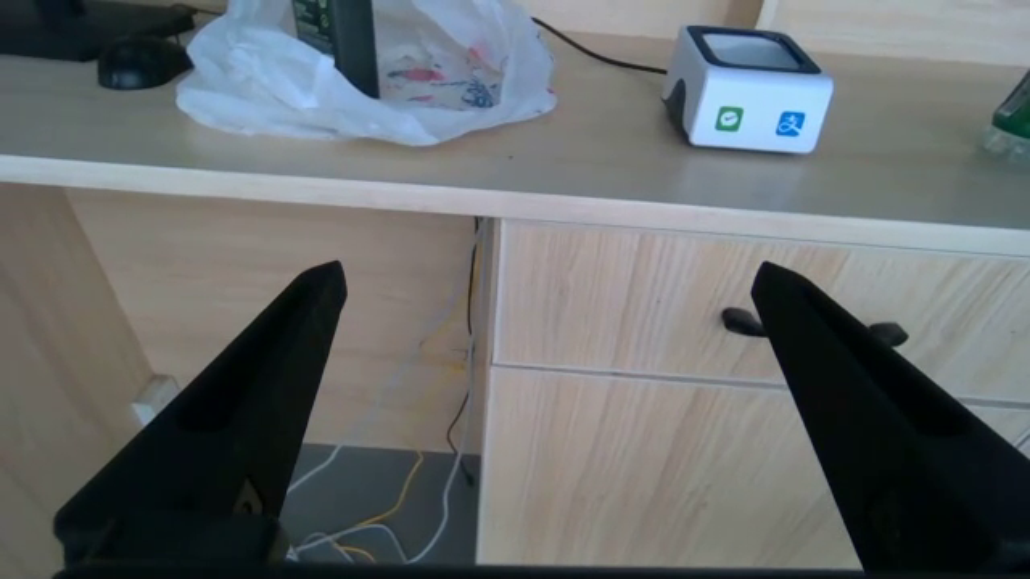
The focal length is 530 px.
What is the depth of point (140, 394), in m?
1.10
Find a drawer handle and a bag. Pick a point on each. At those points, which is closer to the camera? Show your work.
Drawer handle: pixel (742, 324), depth ≈ 37.3 cm
Bag: pixel (467, 61), depth ≈ 49.6 cm
Compare the depths: 37.3 < 49.6
Closer to the camera: drawer handle
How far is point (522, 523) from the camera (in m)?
0.55
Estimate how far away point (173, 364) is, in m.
1.11
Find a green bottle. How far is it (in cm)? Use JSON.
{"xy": [1006, 142], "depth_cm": 42.1}
